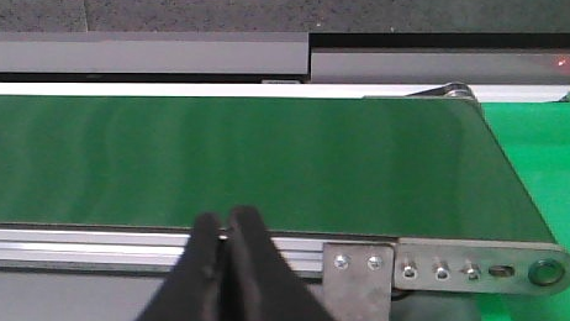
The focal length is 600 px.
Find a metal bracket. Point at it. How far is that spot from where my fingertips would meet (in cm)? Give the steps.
Where the fingertips would meet: at (232, 256), depth: about 11.7 cm
Metal bracket: at (357, 268), depth: about 29.0 cm
Forward = object depth - fingertip depth = 29.0 - 11.7 = 17.3 cm
Right of the fingertips: about 6.1 cm
Down from the fingertips: about 5.3 cm
Distance = sqrt(forward^2 + right^2 + down^2) = sqrt(17.3^2 + 6.1^2 + 5.3^2) = 19.1 cm
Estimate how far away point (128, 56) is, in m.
0.633
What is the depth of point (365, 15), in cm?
57.2
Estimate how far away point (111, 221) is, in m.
0.312
